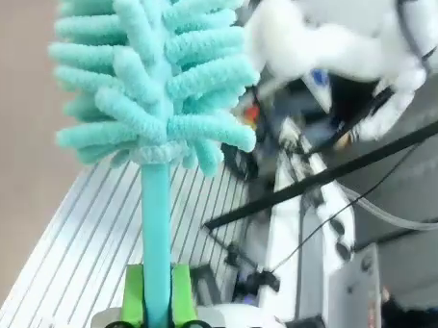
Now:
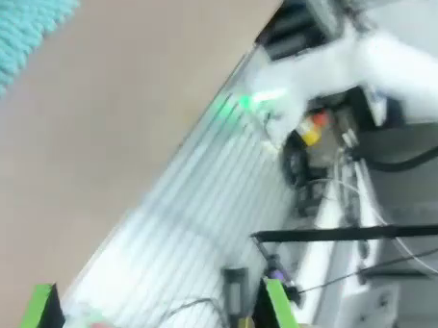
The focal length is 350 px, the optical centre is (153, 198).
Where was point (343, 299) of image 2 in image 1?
[326, 276]
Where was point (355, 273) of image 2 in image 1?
[334, 250]
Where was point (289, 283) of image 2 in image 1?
[258, 268]
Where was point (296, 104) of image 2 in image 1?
hidden
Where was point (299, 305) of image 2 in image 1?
[276, 288]
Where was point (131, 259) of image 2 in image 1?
[86, 271]
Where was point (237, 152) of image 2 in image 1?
hidden
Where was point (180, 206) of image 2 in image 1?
[126, 216]
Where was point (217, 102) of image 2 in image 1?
hidden
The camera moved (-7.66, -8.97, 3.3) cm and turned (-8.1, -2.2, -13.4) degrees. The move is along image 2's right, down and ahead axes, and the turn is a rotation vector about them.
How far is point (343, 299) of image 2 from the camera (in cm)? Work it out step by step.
Same point in image 1: (326, 276)
Lens distortion: too large to triangulate
Depth by eye ~ 96.8 cm
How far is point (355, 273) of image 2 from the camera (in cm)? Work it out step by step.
Same point in image 1: (334, 250)
Lens distortion: too large to triangulate
Depth by eye ~ 107.0 cm
